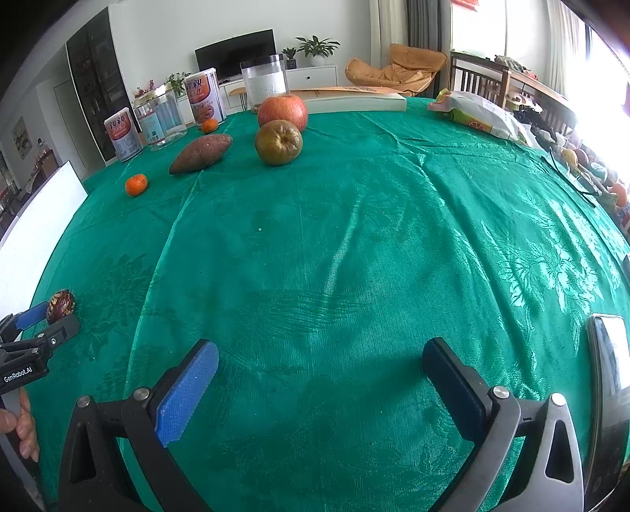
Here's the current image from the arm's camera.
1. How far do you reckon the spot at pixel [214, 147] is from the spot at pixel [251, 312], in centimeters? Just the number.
21.2
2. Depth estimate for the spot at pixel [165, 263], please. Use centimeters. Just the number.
16.3
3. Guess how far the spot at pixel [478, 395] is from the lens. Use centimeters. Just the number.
6.0
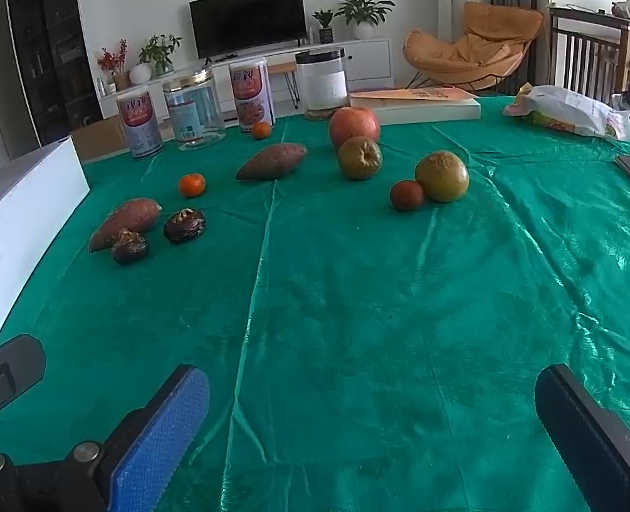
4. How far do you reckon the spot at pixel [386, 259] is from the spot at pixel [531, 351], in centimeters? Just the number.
13.6
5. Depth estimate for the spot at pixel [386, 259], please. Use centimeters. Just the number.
30.4
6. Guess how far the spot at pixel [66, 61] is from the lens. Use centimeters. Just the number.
245.8
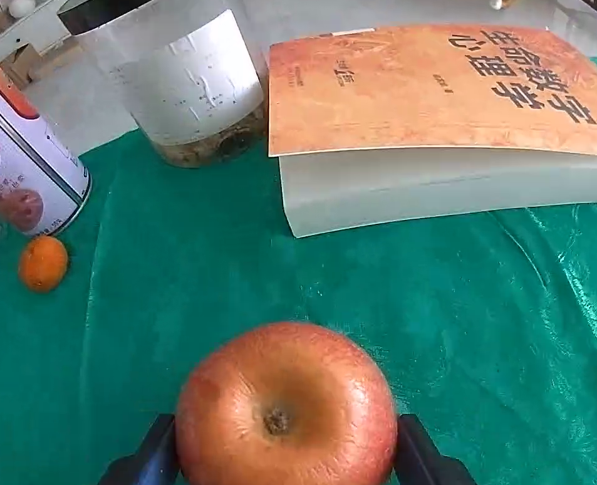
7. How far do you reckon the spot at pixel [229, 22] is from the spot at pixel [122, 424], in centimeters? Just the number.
18.9
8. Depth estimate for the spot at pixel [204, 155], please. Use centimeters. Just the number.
20.7
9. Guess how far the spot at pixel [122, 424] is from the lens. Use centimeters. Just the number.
14.2
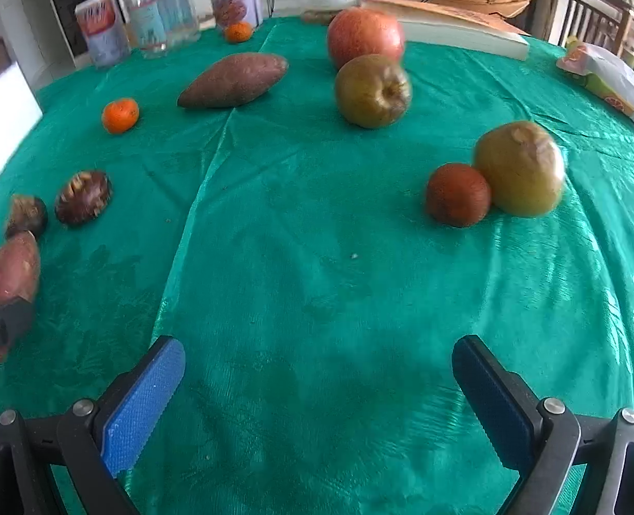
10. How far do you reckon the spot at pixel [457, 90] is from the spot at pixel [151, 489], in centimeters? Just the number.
32.1
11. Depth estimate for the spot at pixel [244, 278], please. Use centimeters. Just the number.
13.9
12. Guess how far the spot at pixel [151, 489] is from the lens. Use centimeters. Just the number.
8.9
